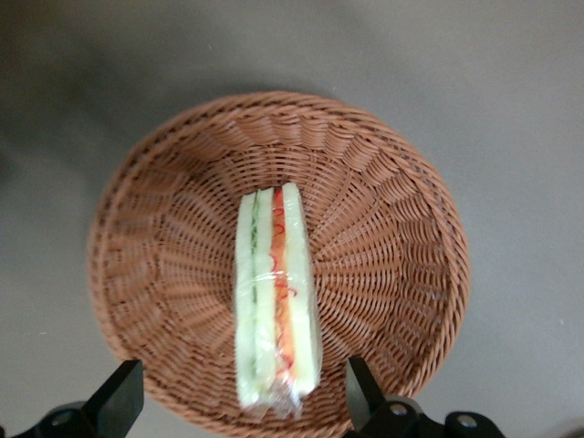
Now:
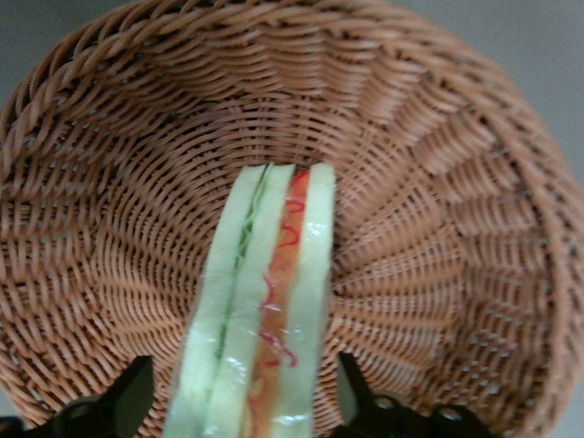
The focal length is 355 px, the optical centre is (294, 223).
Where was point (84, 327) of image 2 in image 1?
[163, 325]
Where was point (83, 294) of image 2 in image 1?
[158, 303]
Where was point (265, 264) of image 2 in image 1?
[269, 247]
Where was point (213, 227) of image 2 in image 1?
[233, 237]
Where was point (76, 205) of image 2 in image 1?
[144, 246]
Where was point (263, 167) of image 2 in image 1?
[254, 193]
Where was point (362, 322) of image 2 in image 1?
[341, 275]
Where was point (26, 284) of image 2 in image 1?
[125, 301]
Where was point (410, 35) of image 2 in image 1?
[314, 106]
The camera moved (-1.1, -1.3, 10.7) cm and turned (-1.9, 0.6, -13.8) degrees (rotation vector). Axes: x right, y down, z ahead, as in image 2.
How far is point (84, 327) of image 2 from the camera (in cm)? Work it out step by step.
Match in image 1: (163, 325)
Lens distortion: small
With the camera's turn undone = (163, 325) rotated by (1.9, -0.6, 13.8) degrees = (141, 279)
Parallax in x = 141 − 84 = 57 px
Pixels from centre = 141 − 294 = -153 px
Depth = (focal length × move right − pixels from centre × move ahead) ÷ parallax = (355 × (-1.1) − (-153) × 10.7) ÷ 57 = (-390.5 − (-1637.1)) ÷ 57 = 1246.6 ÷ 57 = 21.9 cm
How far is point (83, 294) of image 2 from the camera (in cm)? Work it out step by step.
Match in image 1: (158, 303)
Lens distortion: small
With the camera's turn undone = (158, 303) rotated by (1.9, -0.6, 13.8) degrees = (141, 256)
Parallax in x = 141 − 83 = 58 px
Pixels from centre = 141 − 294 = -153 px
Depth = (focal length × move right − pixels from centre × move ahead) ÷ parallax = (355 × (-1.1) − (-153) × 10.7) ÷ 58 = (-390.5 − (-1637.1)) ÷ 58 = 1246.6 ÷ 58 = 21.5 cm
